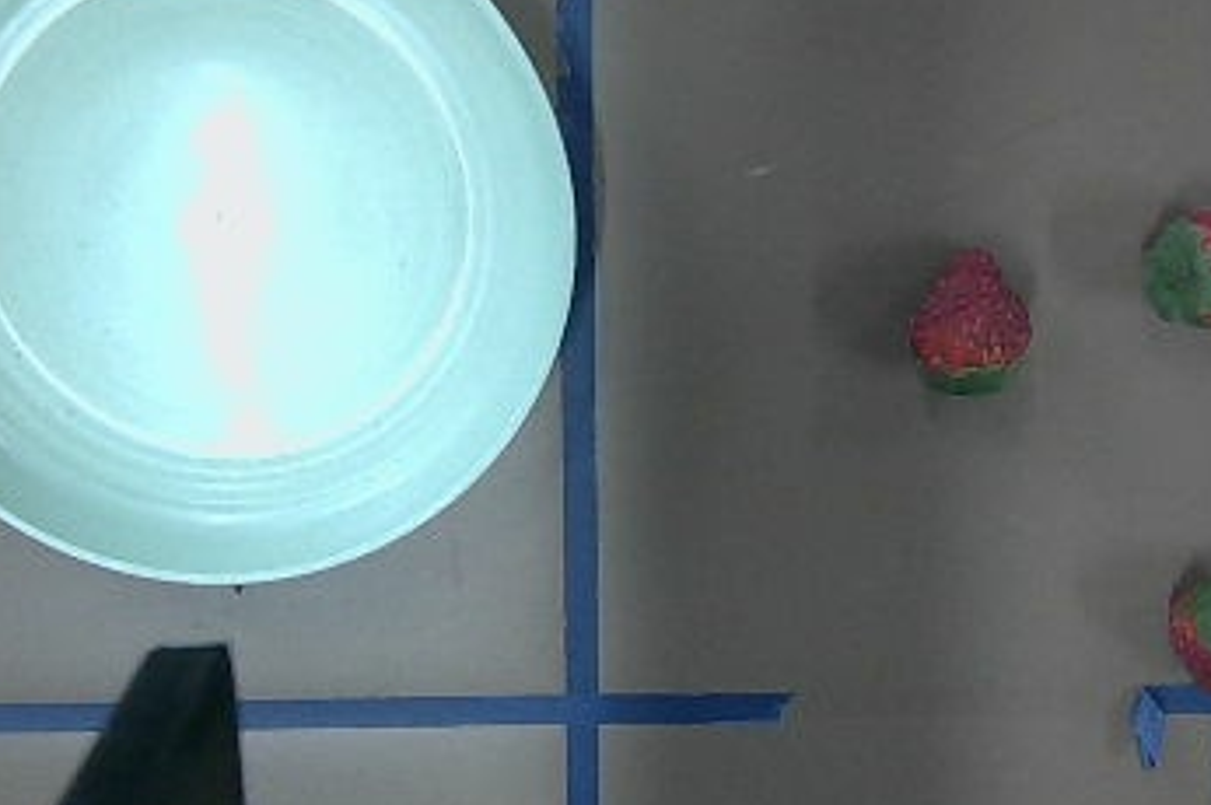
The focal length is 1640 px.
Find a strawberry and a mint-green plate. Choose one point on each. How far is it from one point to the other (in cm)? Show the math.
Strawberry: at (967, 334), depth ≈ 43.6 cm
Mint-green plate: at (197, 201), depth ≈ 44.8 cm
Offset across the image ≈ 21.1 cm
Depth offset = 44.8 - 43.6 = 1.2 cm
Total distance = √(offset across the image² + depth offset²) = √(21.1² + 1.2²) = 21.1 cm
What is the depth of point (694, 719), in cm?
49.3
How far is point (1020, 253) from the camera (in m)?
0.460
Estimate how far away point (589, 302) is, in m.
0.461
